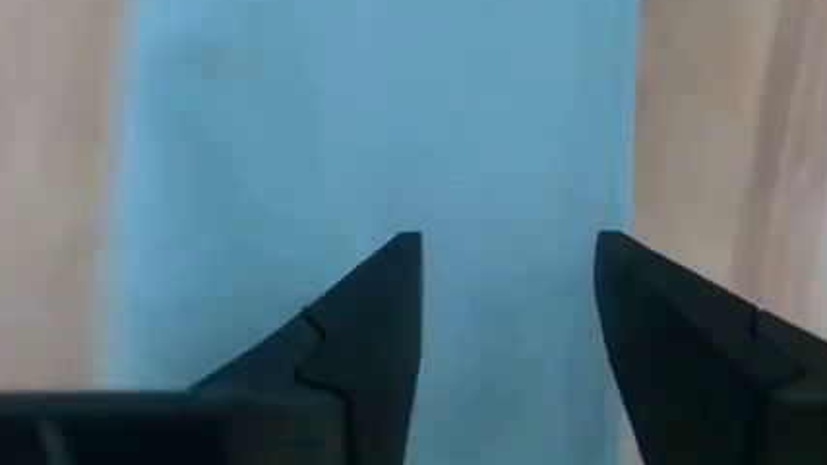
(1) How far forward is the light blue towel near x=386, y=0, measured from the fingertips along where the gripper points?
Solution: The fingertips would come level with the light blue towel near x=386, y=0 after a forward move of 0.058 m.
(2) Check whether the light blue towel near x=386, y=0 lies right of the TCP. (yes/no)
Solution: No.
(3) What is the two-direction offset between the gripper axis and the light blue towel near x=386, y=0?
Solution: To center the light blue towel near x=386, y=0 on the tool axis, the gripper moves 0.027 m to the left and 0.039 m up.
